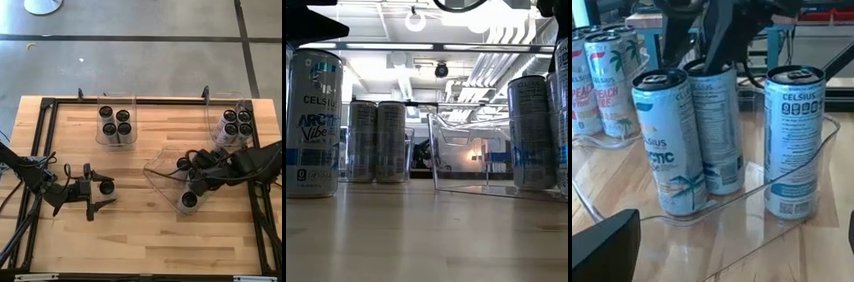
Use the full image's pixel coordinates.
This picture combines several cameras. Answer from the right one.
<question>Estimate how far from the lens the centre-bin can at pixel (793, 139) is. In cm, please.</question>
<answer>34.4</answer>
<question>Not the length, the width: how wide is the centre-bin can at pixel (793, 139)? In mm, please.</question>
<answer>55</answer>
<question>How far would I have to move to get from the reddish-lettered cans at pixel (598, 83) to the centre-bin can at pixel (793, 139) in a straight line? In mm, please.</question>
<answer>343</answer>
